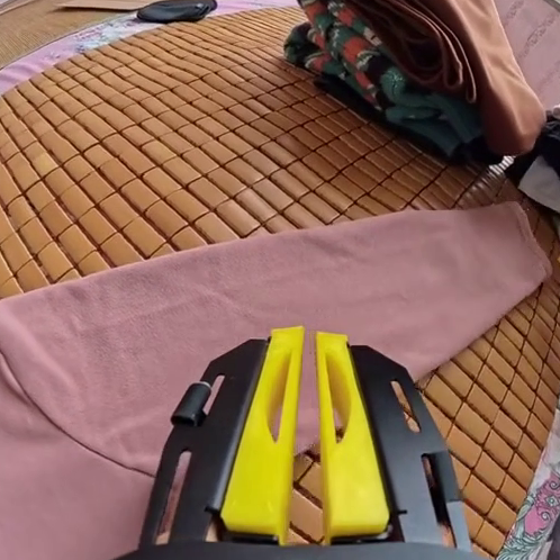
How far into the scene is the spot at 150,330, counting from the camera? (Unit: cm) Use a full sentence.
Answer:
In this image, the depth of the spot at 150,330 is roughly 22.0 centimetres.
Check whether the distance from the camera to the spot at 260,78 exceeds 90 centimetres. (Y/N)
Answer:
N
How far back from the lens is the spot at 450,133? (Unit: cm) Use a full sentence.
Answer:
The spot at 450,133 sits 38.2 centimetres from the camera.
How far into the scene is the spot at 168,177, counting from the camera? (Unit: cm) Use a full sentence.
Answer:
The scene depth at the spot at 168,177 is 30.3 centimetres.
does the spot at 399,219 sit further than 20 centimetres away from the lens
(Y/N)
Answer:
Y
